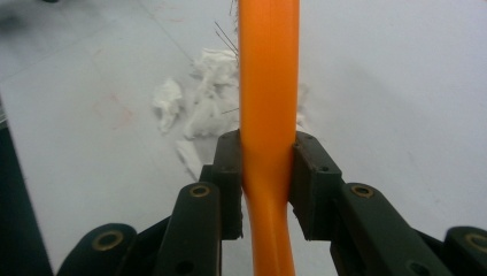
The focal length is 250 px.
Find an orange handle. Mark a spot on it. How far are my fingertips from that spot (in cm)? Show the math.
Where the fingertips would meet: pixel (262, 157), depth ≈ 11.2 cm
Orange handle: pixel (268, 16), depth ≈ 8.4 cm
Ahead = object depth - fingertip depth = 8.4 - 11.2 = -2.8 cm
Right of the fingertips ≈ 0.0 cm
Down from the fingertips ≈ -4.9 cm
Total distance = √(ahead² + right² + down²) = √((-2.8)² + 0.0² + (-4.9)²) = 5.6 cm
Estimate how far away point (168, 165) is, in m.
0.223
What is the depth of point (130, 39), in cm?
30.5
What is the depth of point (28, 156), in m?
0.243
